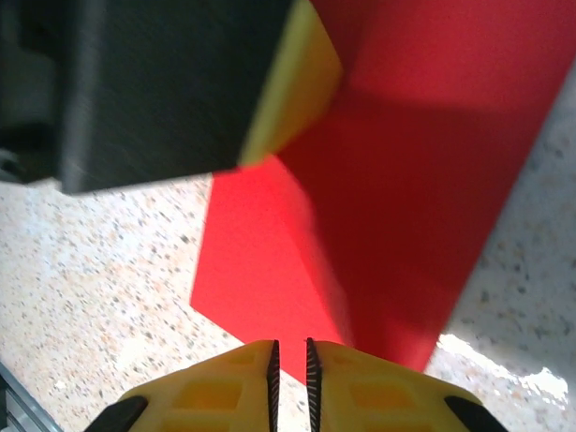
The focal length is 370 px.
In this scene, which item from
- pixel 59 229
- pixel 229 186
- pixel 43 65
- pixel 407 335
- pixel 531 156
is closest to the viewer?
pixel 43 65

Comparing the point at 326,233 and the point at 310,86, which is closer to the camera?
the point at 310,86

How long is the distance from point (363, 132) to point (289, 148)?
2.7 cm

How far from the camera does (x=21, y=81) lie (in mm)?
68

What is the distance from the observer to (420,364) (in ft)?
0.366

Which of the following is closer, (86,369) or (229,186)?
(229,186)

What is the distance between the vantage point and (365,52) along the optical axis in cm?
10.7

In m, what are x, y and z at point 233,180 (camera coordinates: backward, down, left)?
(-0.141, -0.014, 0.021)

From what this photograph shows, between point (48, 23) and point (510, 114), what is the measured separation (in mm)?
100

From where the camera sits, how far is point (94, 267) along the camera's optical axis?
20.6cm

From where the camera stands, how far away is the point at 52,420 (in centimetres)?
27.1

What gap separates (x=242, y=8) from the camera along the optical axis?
0.064 m

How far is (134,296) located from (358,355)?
146mm

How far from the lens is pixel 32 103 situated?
0.231ft

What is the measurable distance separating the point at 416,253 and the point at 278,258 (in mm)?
50

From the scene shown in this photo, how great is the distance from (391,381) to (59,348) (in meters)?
0.256

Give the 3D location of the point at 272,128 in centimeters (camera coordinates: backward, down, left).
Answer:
(-8.0, -1.9, 0.3)

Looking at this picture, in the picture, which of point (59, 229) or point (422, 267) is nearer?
point (422, 267)

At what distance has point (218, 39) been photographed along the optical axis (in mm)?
65

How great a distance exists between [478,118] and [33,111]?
0.101m

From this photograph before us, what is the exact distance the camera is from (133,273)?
186mm

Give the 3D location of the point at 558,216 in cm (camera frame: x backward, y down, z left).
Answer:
(-8.8, 0.0, -6.6)

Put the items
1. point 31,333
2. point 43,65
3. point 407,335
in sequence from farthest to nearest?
point 31,333
point 407,335
point 43,65
